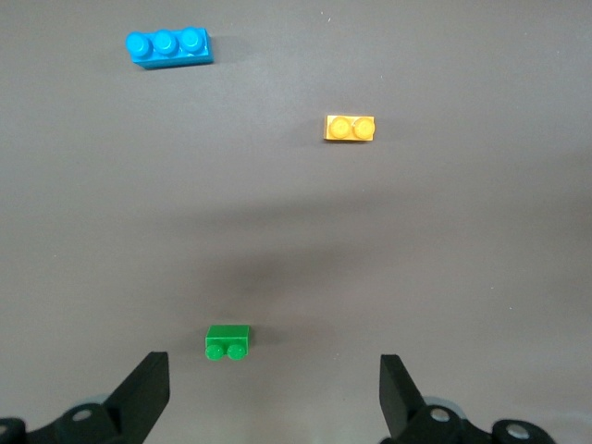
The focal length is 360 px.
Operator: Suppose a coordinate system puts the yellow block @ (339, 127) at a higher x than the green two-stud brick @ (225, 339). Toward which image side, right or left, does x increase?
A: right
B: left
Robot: A
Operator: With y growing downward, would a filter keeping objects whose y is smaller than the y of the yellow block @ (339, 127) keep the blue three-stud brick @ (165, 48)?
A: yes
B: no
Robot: A
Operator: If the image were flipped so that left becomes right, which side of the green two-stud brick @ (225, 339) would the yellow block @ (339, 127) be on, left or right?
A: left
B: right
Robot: A
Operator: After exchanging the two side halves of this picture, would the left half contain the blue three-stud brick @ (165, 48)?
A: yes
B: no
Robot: B
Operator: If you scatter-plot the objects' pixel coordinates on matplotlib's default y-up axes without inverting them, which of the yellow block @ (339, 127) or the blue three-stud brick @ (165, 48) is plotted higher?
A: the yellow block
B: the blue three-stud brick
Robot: A
